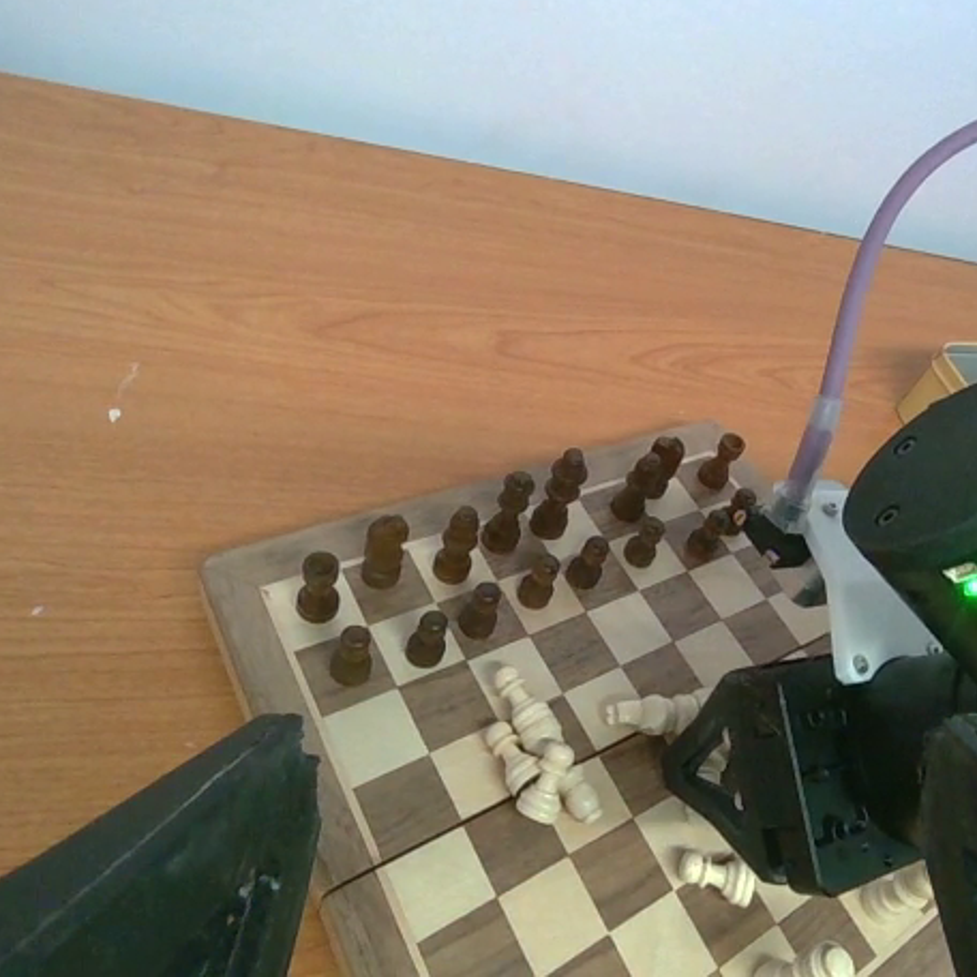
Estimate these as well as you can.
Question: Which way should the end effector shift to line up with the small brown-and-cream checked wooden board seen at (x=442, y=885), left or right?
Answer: Left.

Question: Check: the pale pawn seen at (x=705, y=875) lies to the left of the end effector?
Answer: No.

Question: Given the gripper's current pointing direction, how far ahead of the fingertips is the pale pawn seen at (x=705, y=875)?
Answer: 14.8 centimeters.

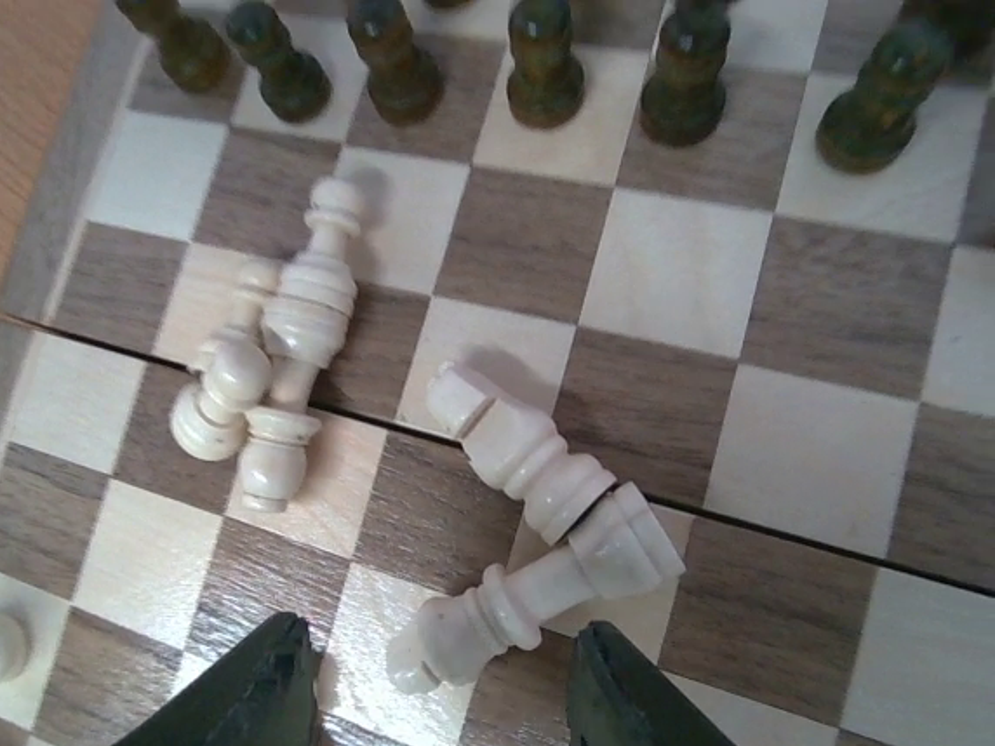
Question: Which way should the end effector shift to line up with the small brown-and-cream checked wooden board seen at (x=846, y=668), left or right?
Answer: Right.

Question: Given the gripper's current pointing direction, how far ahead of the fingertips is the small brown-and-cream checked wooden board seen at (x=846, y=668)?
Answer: 1.3 centimeters.

